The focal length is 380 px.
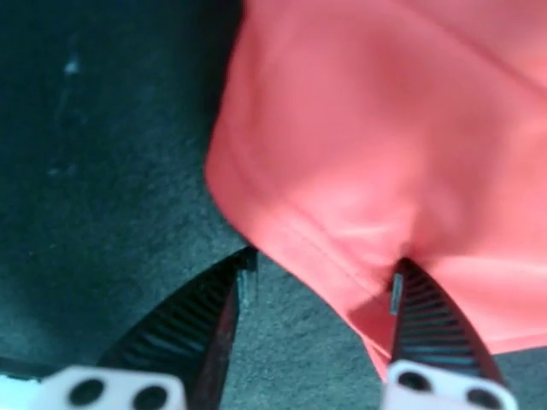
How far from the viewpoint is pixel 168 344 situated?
8.8 cm

